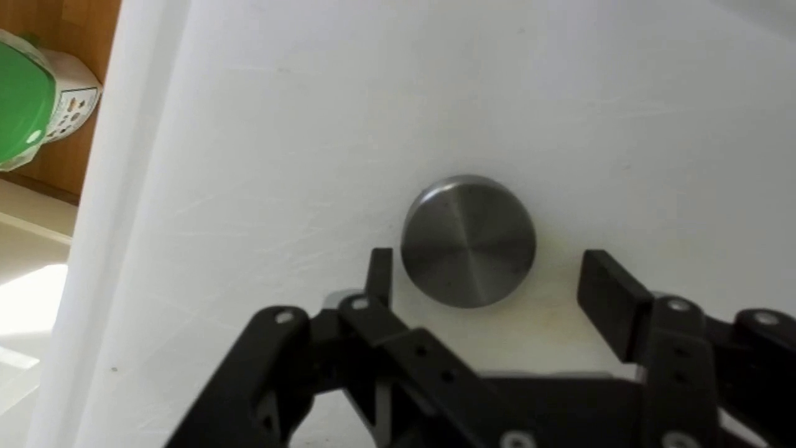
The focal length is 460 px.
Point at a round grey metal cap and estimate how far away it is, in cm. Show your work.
Position in the image: (468, 244)
Edge pixels: (406, 221), (531, 262)
Apparent size = sqrt((531 - 406)^2 + (262 - 221)^2) = 132 px
Actual size ≈ 4.4 cm
Distance = focal length * actual size / apparent size = 460 * 4.4 / 132 = 15.3 cm
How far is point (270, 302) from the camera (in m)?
0.176
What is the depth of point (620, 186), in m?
0.156
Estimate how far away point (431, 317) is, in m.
0.174
